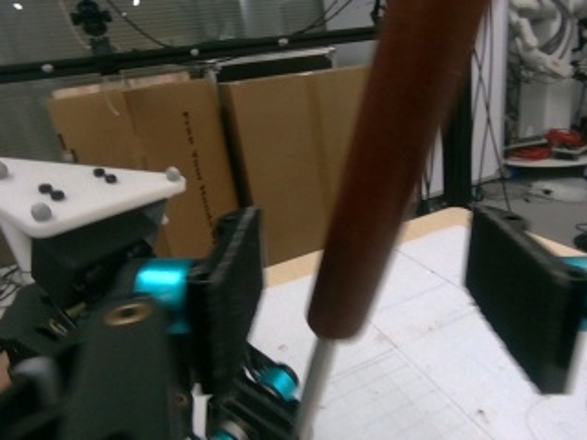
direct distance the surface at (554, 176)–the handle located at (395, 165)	3.20 m
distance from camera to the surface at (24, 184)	0.15 m
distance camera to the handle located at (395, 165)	0.09 m
